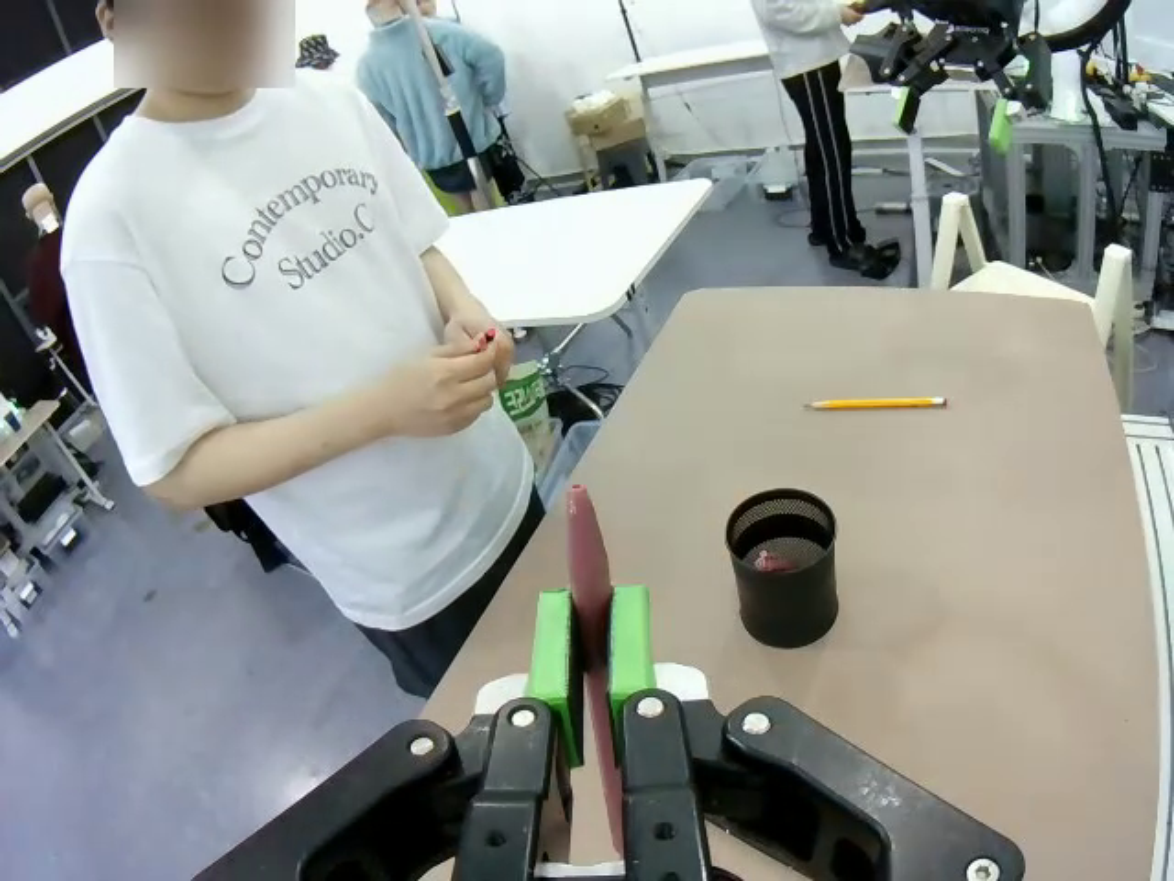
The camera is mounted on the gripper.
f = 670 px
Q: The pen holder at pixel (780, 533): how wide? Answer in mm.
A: 73 millimetres.
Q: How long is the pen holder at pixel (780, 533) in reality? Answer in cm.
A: 12.5 centimetres.
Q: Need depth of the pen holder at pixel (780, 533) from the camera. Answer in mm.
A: 522 millimetres.
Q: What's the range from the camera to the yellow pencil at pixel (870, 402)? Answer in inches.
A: 27.0 inches.
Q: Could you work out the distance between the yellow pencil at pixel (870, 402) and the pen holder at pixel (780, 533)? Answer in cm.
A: 25.6 centimetres.
